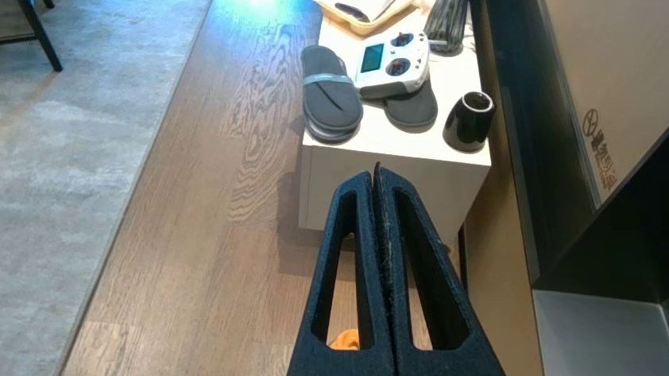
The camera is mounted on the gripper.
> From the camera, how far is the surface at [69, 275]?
Close to 1.226 m.
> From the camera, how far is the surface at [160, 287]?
Close to 1.230 m.
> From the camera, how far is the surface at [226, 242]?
Close to 1.327 m.
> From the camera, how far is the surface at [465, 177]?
Close to 1.067 m.
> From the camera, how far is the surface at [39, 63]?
Close to 1.678 m.
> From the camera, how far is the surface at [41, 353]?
Close to 1.103 m.
